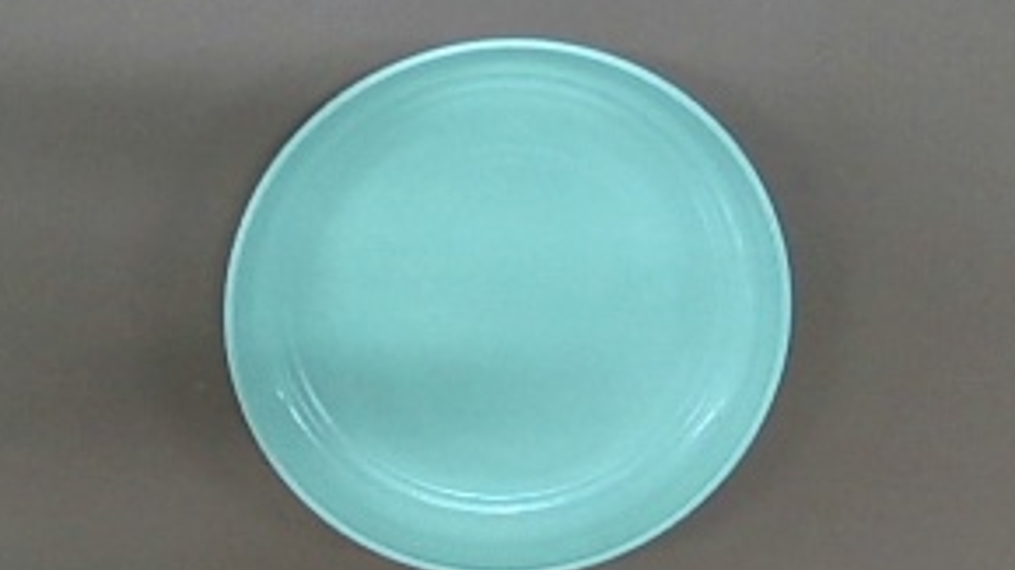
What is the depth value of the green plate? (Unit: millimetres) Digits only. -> 490
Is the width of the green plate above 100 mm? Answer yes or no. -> Yes
